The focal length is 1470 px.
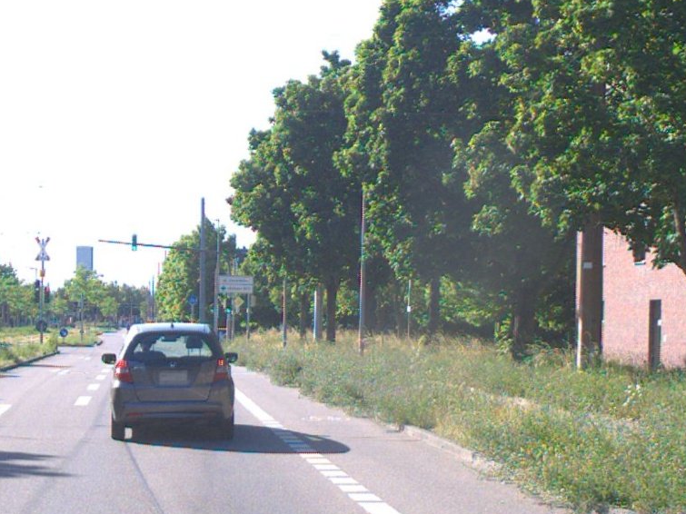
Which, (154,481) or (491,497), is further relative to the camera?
(154,481)

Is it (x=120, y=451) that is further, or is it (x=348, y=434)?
(x=348, y=434)

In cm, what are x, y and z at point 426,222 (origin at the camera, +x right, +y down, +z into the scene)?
(216, -84, 3841)

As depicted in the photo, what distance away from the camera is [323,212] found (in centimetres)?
5719

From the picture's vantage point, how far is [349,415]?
2410 cm

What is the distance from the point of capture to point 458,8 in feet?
118

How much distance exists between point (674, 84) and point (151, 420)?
11.0 metres

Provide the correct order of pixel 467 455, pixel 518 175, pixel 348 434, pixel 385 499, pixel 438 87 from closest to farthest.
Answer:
pixel 385 499
pixel 467 455
pixel 348 434
pixel 518 175
pixel 438 87

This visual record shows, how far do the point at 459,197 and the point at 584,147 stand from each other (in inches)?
449

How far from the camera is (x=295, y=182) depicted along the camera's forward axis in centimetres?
5837

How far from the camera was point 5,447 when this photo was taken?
58.7 ft

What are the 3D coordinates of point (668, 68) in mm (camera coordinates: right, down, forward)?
(5261, -2907, 24378)

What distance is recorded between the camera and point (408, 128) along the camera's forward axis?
123ft

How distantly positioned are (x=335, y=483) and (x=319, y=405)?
12.5 m

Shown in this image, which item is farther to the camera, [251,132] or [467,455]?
[251,132]

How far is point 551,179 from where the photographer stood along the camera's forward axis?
24.8 metres

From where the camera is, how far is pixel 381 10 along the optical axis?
121 ft

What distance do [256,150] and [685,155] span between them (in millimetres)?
39293

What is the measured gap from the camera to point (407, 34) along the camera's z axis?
35.1 metres

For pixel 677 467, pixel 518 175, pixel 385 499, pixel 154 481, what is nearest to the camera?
pixel 677 467

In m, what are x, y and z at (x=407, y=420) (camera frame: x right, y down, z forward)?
(0.94, 2.29, 21.51)

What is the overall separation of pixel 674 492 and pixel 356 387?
13.9 meters

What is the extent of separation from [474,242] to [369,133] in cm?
379
